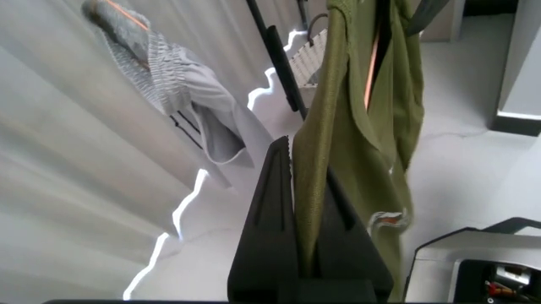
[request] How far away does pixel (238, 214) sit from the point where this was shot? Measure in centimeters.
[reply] Approx. 133.6 centimeters
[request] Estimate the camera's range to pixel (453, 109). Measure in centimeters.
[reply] Approx. 123.9 centimeters
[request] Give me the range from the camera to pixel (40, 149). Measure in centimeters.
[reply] Approx. 88.5 centimeters
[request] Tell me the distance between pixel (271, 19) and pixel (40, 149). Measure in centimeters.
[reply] Approx. 143.0 centimeters
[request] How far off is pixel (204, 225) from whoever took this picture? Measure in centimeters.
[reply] Approx. 137.5 centimeters
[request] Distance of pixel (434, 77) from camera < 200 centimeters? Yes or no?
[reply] Yes
